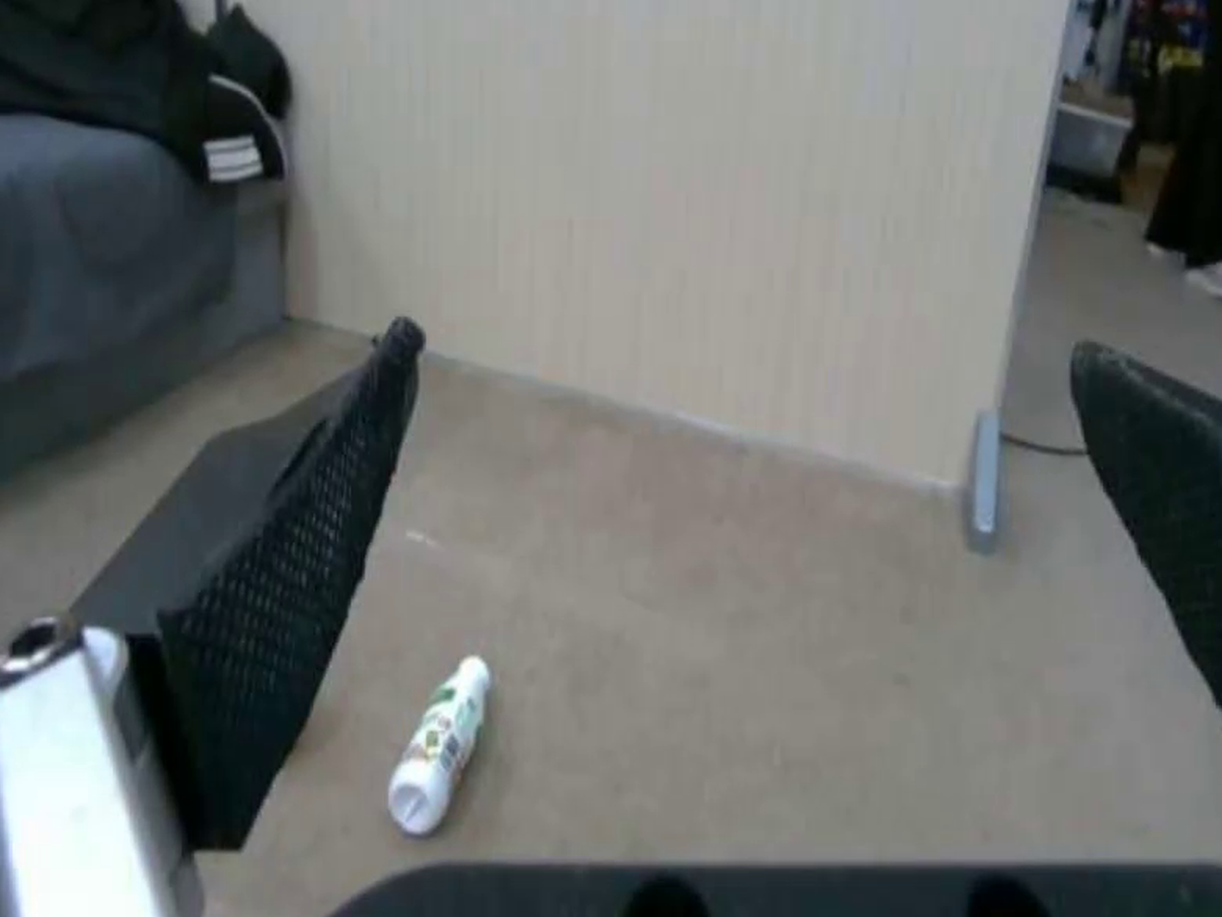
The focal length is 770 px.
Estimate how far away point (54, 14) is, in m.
1.124
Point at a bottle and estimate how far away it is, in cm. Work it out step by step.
Position in the image: (441, 746)
Edge pixels: (413, 732), (470, 758)
Apparent size = sqrt((470 - 413)^2 + (758 - 732)^2) = 63 px
True size: about 5.1 cm
Depth = focal length * true size / apparent size = 770 * 5.1 / 63 = 62.3 cm
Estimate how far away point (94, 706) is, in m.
0.068
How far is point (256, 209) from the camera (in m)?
1.222
